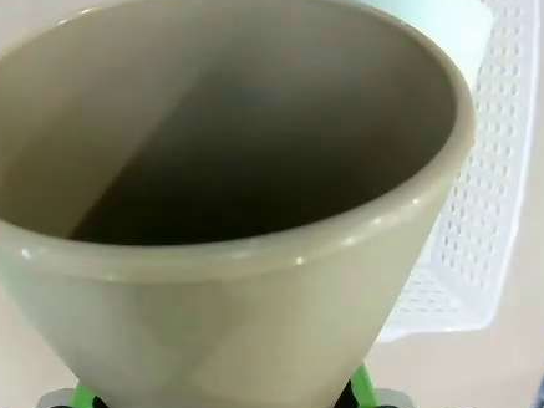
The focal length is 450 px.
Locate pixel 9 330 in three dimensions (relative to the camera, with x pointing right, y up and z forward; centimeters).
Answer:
(-19.3, -9.3, 28.6)

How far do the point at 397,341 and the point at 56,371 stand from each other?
26.3 cm

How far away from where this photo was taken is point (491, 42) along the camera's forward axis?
24.9 cm

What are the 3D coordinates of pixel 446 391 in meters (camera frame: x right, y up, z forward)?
(0.155, -0.159, 0.351)

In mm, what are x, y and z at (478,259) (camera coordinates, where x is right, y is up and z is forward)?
(131, -33, 263)

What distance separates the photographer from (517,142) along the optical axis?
230 millimetres

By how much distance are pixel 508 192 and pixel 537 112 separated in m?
0.116

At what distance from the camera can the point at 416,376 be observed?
1.121 ft

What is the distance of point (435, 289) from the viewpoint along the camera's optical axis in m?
0.283

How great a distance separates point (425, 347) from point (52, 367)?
0.291 meters

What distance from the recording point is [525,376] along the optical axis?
36.4 centimetres

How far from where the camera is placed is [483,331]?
1.123 feet

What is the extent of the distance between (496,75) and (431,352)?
217 mm

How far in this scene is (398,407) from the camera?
4.01 inches

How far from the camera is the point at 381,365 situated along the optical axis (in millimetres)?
333

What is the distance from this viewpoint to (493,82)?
0.249 m
